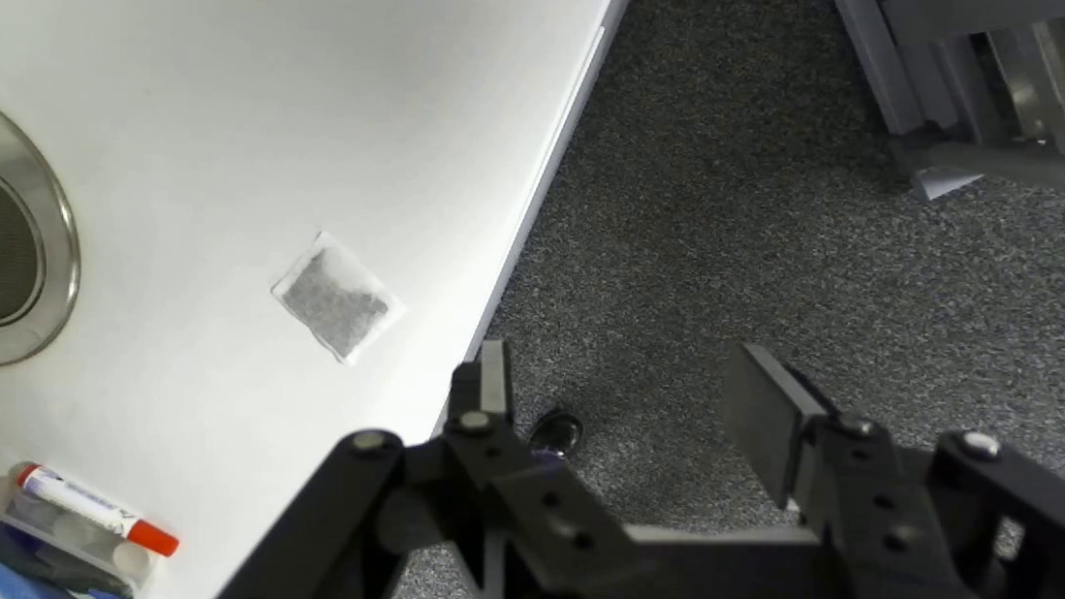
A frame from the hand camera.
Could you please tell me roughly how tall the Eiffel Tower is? The Eiffel Tower is about 330 metres tall.
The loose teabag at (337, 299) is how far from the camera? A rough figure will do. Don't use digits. Forty-nine centimetres
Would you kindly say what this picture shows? It shows a view past a black gripper of a white tabletop with a few small items on it, next to a dark speckled floor.
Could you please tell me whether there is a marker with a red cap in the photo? Yes, there is a white marker with a red cap at the lower left.
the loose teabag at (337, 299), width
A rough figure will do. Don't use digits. Eight centimetres
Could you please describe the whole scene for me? A white tabletop fills the left side of the view, with a teabag, a round metal object with a mesh center, and a clear container holding a red-capped marker on it. To the right is a dark speckled floor, with part of a grey structure at the top right corner. Black gripper fingers reach in from the bottom of the picture.
